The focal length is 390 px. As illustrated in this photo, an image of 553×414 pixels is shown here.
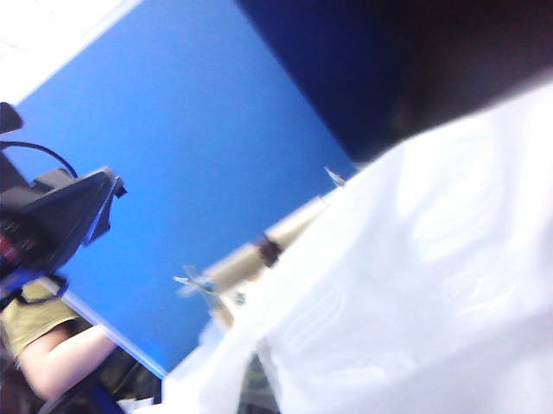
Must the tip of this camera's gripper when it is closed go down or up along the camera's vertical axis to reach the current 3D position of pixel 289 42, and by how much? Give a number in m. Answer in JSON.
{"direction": "up", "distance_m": 0.170}

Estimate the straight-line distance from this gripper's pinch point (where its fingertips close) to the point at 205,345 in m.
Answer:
0.515

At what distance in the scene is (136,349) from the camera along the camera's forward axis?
2.038ft

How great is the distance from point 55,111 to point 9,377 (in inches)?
26.82

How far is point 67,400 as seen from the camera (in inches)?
34.94

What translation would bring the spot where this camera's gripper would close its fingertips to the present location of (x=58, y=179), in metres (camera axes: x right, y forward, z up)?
(-0.155, 0.194, 0.056)

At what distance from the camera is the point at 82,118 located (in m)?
0.529

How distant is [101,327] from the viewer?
60.2 centimetres

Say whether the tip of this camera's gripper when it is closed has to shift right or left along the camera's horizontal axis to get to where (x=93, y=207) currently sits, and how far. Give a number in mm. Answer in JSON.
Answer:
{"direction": "left", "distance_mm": 116}

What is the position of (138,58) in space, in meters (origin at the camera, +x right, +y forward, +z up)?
(-0.190, 0.527, 0.197)

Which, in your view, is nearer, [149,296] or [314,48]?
[314,48]

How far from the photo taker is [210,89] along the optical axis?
55.9 centimetres

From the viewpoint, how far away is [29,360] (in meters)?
0.840

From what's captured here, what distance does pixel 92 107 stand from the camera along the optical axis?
0.529 metres

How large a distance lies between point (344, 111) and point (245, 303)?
21.8cm

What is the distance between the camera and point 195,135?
22.47 inches

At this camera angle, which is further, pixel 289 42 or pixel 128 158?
pixel 128 158

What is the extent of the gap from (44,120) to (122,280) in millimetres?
248

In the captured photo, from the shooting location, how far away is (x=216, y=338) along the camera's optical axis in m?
0.560

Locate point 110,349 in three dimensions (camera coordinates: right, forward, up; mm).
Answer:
(-380, 878, -320)

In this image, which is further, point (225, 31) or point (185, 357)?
point (185, 357)

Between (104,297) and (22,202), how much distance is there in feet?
1.227

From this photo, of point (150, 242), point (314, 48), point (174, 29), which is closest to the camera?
point (314, 48)

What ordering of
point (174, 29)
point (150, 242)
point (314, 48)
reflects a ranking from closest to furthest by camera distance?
1. point (314, 48)
2. point (174, 29)
3. point (150, 242)

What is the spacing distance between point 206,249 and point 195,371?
0.181 m

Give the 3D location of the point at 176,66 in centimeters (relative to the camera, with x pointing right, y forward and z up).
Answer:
(-14.4, 54.1, 19.1)

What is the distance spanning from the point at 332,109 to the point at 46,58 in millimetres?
392
